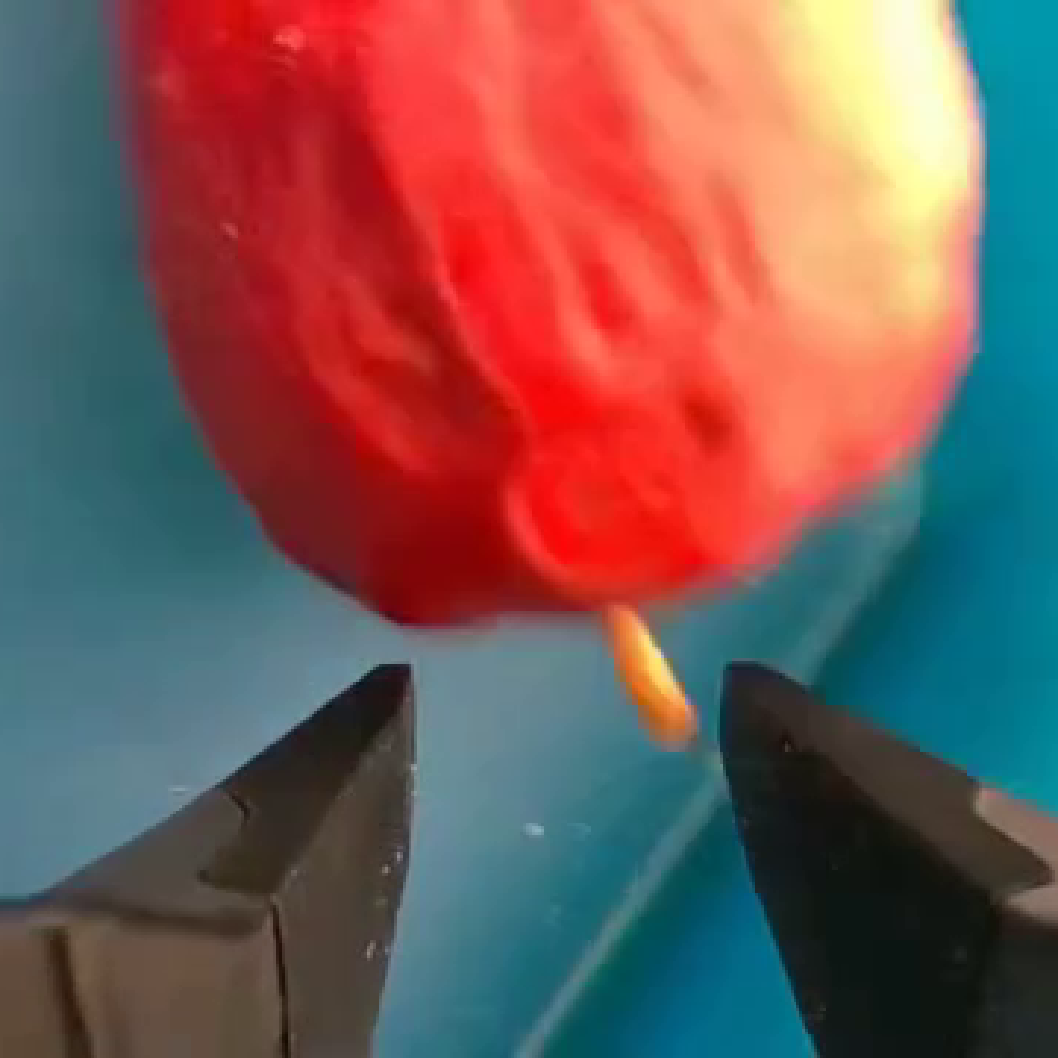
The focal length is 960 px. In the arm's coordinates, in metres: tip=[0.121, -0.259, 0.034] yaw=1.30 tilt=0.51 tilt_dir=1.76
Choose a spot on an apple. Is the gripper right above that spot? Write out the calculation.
Apple: pixel (542, 295)
Where the gripper would land: (424, 614)
Error right in the image: about -0.023 m (measured in the arm's xy plane; from this camera angle, the point appears right of the landing spot)
Error up in the image: about 0.041 m
Image right, in the arm's axes = (cos(yaw), sin(yaw)) = (cos(1.30), sin(1.30)) = (0.267, 0.964)
Image up, in the arm's axes = (-sin(yaw), cos(yaw)) = (-0.964, 0.267)
Move = error right * image right + error up * image up = -0.023 * (0.267, 0.964) + 0.041 * (-0.964, 0.267) = (-0.046, -0.011) m
Goal = tip + move = (0.121, -0.259) + (-0.046, -0.011) = (0.075, -0.270) m
Length of the move = sqrt((-0.046)^2 + (-0.011)^2) = 0.047 m
Lined up (within 0.02 m)? 0.047 >= 0.02, so no
